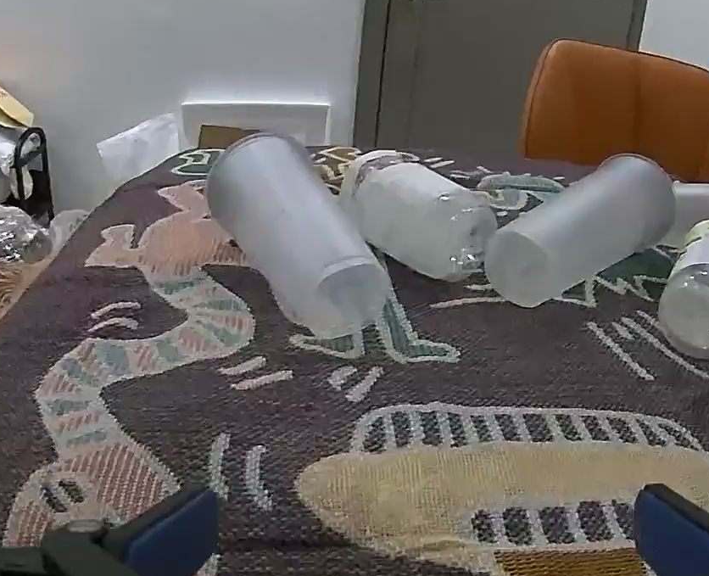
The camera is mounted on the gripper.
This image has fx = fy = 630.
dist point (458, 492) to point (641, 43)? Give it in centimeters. 192.3 cm
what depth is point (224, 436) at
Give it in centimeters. 27.8 cm
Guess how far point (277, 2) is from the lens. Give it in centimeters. 167.2 cm
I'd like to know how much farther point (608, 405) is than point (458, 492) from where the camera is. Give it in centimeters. 5.9 cm
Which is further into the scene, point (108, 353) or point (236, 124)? Point (236, 124)
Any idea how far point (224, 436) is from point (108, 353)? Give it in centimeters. 10.0 cm
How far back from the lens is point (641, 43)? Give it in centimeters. 174.5 cm
